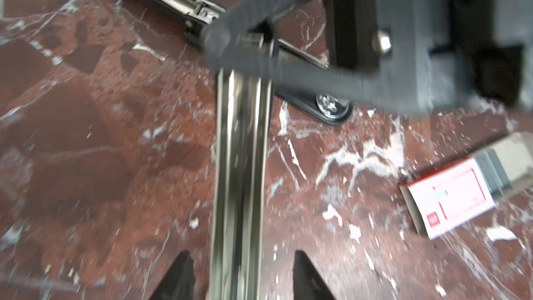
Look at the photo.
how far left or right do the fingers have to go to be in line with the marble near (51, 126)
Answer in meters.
Left by 0.141 m.
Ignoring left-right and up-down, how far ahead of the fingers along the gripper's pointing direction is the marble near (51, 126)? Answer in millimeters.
114 mm.
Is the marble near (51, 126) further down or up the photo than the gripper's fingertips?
Up.
